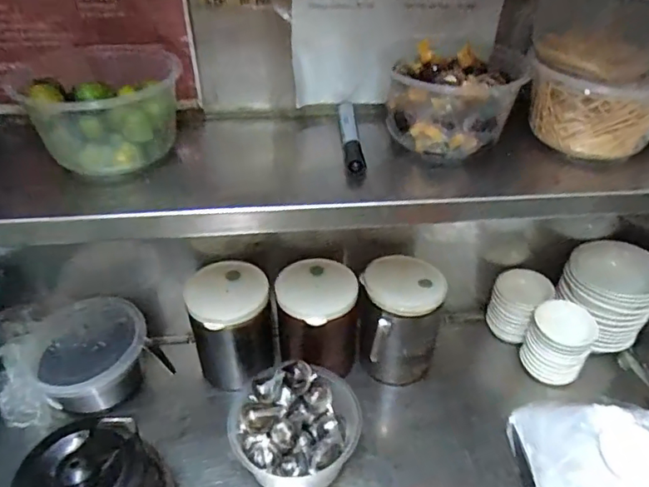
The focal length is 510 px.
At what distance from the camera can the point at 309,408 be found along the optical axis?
58.7 cm

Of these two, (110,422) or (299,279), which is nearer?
(110,422)

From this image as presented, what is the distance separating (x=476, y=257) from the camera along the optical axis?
760mm

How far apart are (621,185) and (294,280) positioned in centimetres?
37.5

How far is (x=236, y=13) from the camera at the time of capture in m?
0.49

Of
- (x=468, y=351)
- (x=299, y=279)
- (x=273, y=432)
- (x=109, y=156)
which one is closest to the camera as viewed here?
(x=109, y=156)

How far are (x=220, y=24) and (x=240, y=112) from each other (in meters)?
0.09

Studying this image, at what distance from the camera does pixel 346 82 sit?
536 mm

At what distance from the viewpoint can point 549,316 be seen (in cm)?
65.3

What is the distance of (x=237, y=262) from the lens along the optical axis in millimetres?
659

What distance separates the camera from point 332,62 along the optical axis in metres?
0.52

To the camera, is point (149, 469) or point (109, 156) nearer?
point (109, 156)

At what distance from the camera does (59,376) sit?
62.8 centimetres

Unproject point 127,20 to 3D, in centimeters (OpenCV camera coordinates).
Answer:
(-18.8, -21.3, 49.2)

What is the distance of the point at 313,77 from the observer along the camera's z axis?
52.8cm

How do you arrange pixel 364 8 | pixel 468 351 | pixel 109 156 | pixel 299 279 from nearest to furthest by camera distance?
pixel 109 156 → pixel 364 8 → pixel 299 279 → pixel 468 351

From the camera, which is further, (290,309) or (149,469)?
(290,309)

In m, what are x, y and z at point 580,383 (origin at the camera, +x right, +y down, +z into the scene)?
(0.331, 0.181, 0.663)

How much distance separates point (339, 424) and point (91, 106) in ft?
1.33

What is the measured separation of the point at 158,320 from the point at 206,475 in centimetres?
27.5

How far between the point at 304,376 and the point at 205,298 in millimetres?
151

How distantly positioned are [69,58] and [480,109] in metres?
0.40

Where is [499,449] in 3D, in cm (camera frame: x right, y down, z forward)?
(20.7, 24.3, 60.9)
